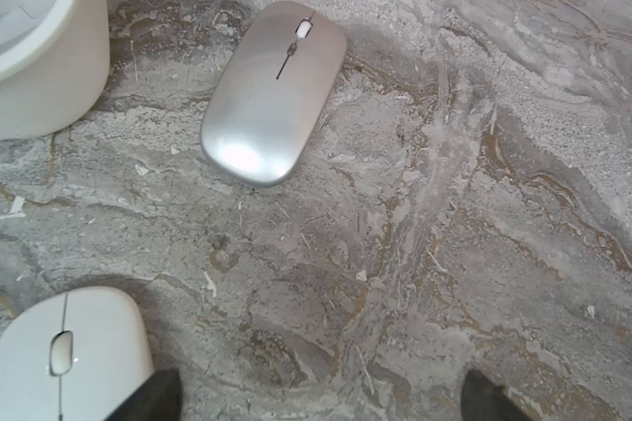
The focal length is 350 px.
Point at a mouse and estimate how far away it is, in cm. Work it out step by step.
Pixel: (266, 104)
Opposite edges: (232, 175), (311, 9)
Span in pixels = √((311 - 232)² + (175 - 9)²) = 184 px
Actual span ≈ 10.7 cm
Distance = focal length × actual span / span in pixels = 350 × 10.7 / 184 = 20.4 cm
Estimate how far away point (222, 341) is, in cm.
17.4
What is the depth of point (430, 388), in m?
0.185
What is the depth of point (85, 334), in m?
0.147
